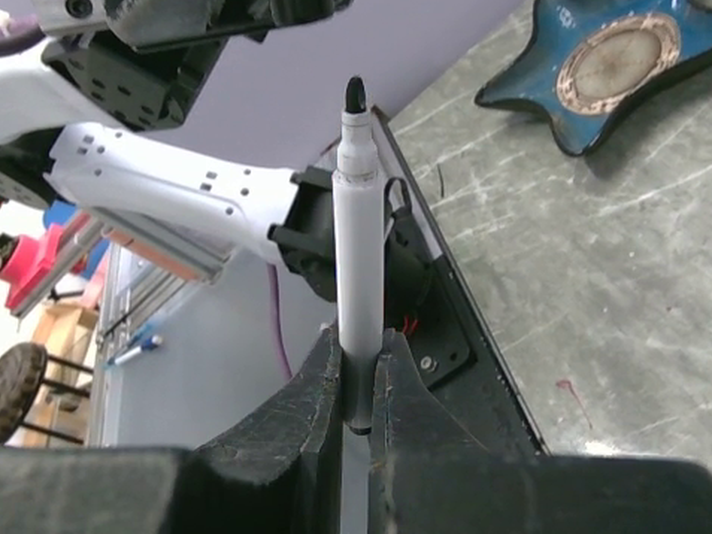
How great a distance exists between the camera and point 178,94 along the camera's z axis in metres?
0.268

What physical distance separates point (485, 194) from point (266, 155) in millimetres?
322

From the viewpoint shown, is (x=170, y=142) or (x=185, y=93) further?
(x=170, y=142)

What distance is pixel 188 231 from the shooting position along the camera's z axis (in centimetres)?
76.4

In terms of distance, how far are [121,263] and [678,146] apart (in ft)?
3.033

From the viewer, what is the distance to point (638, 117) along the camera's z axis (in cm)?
45.4

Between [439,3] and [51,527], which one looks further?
[439,3]

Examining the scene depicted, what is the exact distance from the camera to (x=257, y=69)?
0.662m

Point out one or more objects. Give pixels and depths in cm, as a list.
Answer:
- black-tipped pen (356, 239): 11.1 cm

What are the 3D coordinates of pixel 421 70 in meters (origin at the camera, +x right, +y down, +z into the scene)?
(0.079, -0.235, 0.702)

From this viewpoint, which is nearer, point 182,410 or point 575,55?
point 575,55

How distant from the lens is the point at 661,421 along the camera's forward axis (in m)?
0.337

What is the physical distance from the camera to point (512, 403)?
0.409 meters

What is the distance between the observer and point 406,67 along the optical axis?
2.282ft

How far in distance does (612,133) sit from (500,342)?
0.185 metres

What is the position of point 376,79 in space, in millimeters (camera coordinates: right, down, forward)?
(25, -223, 701)

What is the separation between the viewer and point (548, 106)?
498mm

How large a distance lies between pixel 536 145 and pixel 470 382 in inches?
8.76
